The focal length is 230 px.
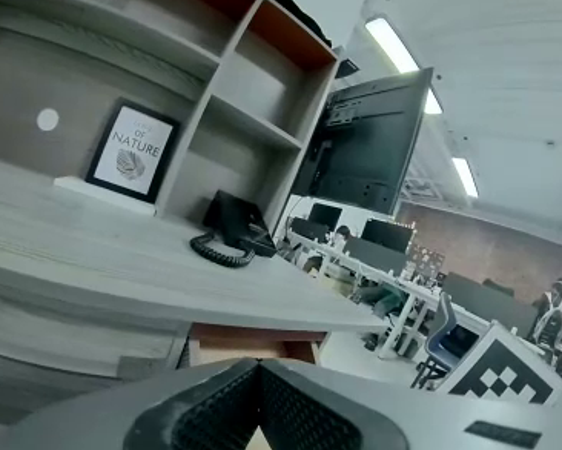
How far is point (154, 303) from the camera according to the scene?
0.129 m

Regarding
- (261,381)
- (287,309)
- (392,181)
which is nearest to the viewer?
(261,381)

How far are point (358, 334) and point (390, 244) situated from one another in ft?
3.487

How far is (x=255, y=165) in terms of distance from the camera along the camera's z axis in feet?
2.039

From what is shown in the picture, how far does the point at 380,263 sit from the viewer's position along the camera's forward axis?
2.337 m

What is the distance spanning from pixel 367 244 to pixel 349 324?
2450 millimetres

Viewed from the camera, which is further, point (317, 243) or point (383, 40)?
point (317, 243)

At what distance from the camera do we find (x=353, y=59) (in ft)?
7.267

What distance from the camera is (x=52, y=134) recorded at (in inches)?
13.32

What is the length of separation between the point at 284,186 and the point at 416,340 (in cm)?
261.0

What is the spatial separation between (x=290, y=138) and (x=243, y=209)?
199mm

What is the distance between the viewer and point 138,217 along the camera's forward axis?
348 mm

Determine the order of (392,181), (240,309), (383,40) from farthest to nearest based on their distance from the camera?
(383,40)
(392,181)
(240,309)

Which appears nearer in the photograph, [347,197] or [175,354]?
[175,354]

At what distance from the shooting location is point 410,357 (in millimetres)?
2198

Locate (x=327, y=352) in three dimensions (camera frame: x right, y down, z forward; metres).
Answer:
(0.408, 1.056, 1.755)

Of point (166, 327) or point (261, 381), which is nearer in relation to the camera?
point (261, 381)

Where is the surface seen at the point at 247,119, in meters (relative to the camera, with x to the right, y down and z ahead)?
(-0.069, -0.233, 0.478)

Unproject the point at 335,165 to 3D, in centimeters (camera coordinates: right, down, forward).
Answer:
(26.8, -29.4, 111.4)

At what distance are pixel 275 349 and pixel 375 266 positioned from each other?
229.4 centimetres

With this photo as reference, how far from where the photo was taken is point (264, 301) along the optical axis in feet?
0.713

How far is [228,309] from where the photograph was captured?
0.550 feet

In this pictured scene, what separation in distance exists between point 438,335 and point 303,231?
2.386 metres
